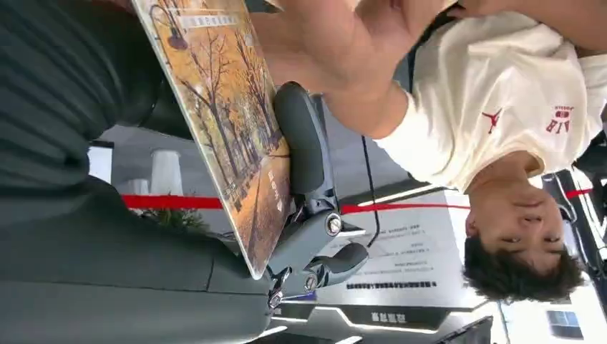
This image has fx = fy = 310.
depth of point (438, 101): 68.0 cm
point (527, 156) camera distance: 70.7 cm
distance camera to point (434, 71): 68.7 cm
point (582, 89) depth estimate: 69.6 cm
